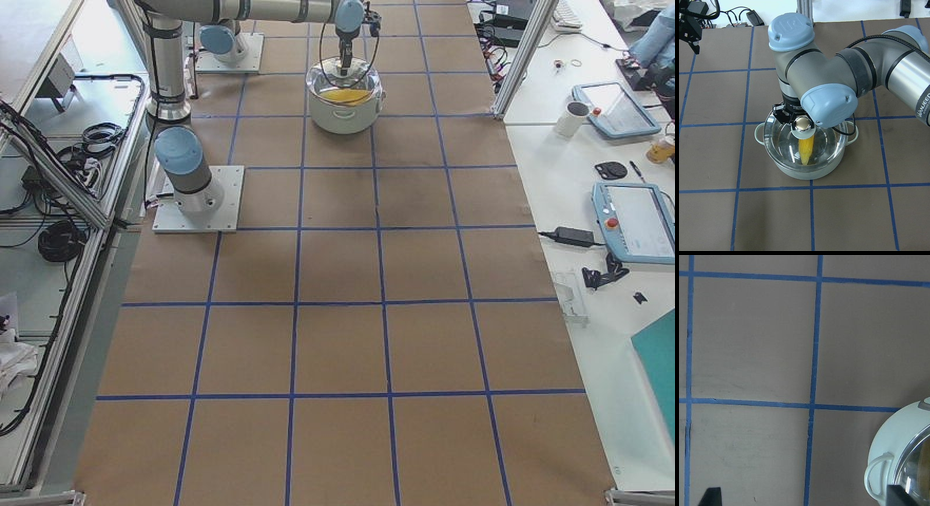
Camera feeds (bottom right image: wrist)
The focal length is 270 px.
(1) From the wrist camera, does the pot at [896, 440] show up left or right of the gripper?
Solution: right
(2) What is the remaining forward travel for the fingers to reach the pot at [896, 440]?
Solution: 25.6 centimetres
